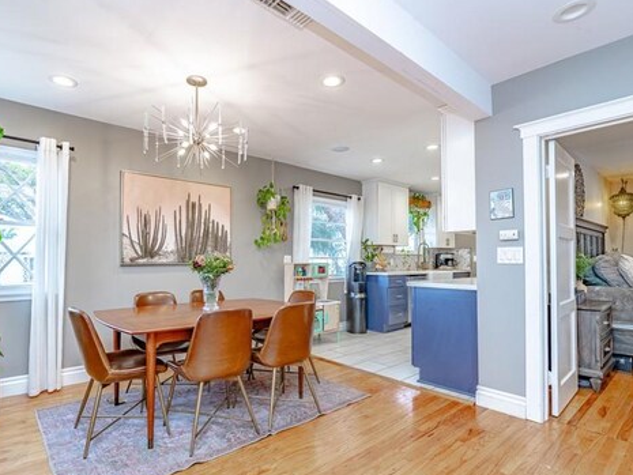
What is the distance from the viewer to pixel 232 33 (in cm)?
217

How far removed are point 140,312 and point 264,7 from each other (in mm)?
2145

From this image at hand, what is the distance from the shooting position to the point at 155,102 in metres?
3.07

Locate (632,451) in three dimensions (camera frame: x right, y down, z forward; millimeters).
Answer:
(1781, 1217, 2209)

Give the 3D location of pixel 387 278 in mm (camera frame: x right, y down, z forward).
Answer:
(1021, 611, 5596)

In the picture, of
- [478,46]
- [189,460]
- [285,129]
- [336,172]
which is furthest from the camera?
[336,172]

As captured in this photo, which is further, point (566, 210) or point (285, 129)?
point (285, 129)

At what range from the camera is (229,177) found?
4432 millimetres

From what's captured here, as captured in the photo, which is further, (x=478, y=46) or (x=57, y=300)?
(x=57, y=300)

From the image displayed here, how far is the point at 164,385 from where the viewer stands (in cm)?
309

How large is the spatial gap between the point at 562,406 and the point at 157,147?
3904 mm

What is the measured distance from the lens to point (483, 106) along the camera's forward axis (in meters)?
2.80

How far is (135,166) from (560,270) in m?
3.77

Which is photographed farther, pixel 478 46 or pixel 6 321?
pixel 6 321

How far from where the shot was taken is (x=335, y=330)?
5.04 metres

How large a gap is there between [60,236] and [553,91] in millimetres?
3870

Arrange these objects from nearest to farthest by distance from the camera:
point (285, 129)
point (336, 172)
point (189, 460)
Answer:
point (189, 460) → point (285, 129) → point (336, 172)

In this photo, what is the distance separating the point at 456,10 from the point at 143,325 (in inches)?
97.2

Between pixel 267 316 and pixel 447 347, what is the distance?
1.55 metres

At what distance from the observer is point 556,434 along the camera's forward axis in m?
2.39

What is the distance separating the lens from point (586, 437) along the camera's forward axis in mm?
2369

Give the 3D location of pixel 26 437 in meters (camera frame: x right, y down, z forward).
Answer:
(-1.81, 1.25, 2.18)

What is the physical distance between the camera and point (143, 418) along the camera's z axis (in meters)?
2.42
